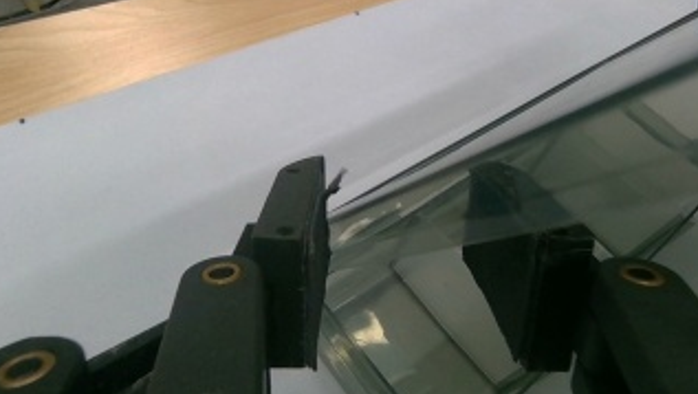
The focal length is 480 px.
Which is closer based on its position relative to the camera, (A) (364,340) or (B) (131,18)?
(A) (364,340)

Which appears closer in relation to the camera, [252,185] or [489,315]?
[489,315]

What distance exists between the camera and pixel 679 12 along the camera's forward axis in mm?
388

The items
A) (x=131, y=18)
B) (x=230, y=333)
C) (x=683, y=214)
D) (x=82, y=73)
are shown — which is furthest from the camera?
(x=131, y=18)

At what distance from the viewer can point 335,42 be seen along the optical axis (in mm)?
286

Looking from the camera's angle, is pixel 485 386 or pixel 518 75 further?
pixel 518 75

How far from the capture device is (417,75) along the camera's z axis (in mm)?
281

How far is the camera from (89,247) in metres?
0.184

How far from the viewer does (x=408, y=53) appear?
293 millimetres

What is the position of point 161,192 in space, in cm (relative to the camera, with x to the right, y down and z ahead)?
(-8.0, -0.2, 20.5)

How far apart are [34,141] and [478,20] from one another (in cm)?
27.8

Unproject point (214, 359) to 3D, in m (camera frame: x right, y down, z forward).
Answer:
(-0.015, 0.018, 0.054)

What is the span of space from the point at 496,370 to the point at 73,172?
7.51 inches

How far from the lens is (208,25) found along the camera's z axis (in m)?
0.309

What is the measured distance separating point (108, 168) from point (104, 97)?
4.5 cm

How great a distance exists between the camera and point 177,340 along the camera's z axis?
0.057 m

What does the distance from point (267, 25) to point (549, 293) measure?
0.292m

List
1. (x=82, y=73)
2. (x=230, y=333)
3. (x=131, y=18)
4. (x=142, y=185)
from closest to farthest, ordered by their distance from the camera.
(x=230, y=333) < (x=142, y=185) < (x=82, y=73) < (x=131, y=18)

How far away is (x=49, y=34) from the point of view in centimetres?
27.8

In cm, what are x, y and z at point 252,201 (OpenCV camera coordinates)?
(-4.3, 0.2, 21.0)

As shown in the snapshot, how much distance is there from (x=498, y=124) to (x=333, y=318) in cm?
14.7

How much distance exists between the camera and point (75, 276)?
6.97 inches
